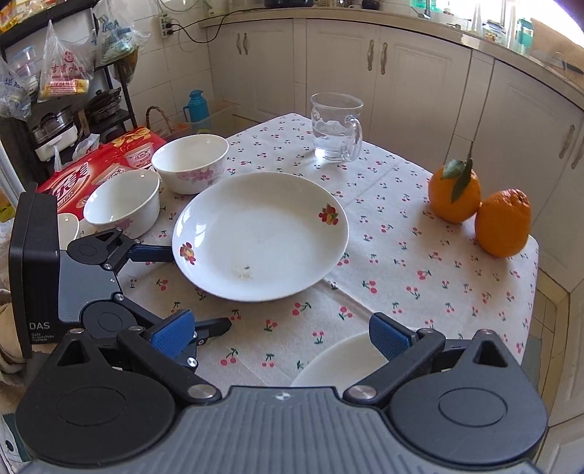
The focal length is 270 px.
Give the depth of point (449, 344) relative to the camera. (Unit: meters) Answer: Approx. 0.078 m
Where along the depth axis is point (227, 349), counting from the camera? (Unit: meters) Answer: Approx. 0.222 m
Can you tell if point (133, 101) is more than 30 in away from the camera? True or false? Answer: True
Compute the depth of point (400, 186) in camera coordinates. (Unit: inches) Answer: Approx. 14.6 in
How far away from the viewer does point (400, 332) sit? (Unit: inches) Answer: Approx. 3.9 in
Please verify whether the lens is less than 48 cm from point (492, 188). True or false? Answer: False
